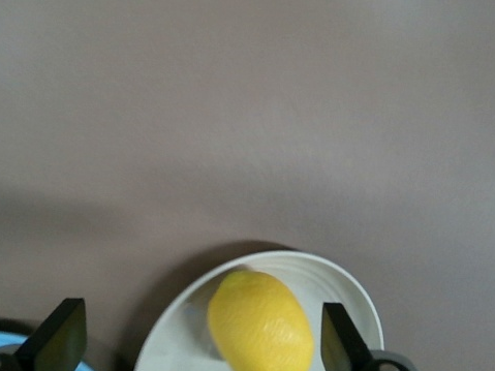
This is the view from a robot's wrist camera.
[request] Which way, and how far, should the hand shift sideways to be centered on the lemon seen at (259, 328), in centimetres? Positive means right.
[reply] 2.8
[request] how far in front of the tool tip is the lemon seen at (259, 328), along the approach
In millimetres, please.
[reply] 66
